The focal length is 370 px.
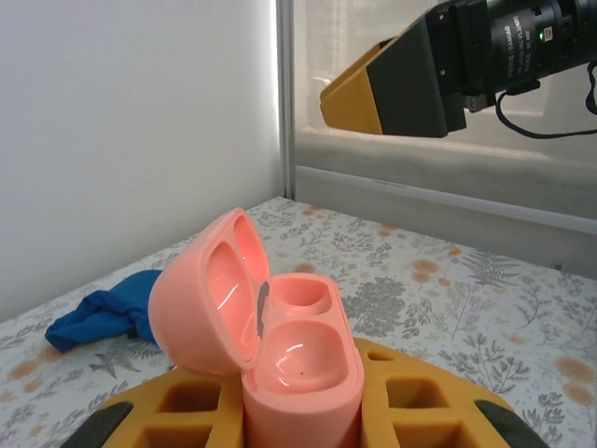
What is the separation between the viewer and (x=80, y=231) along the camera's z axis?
0.639 metres

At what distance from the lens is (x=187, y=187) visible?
2.629 feet

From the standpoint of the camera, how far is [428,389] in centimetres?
6.9

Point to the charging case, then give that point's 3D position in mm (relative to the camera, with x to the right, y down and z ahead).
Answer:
(280, 317), at (-3, 20, 78)

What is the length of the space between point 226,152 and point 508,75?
710mm

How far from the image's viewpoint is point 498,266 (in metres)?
0.664

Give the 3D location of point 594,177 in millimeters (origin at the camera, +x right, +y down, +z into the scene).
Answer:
(553, -85, 669)

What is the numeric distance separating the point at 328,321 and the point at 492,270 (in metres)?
0.675

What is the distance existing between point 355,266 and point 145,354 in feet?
1.227

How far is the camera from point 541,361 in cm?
45.6

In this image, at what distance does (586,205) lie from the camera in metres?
0.689

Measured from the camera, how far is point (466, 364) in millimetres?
455

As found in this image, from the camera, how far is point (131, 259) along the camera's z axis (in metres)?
0.730

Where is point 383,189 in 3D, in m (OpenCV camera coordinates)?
(0.223, -0.088, 0.919)

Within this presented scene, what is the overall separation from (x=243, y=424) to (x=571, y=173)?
829mm

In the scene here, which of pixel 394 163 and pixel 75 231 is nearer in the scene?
pixel 75 231

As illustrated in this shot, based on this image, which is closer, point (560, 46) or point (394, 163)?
point (560, 46)
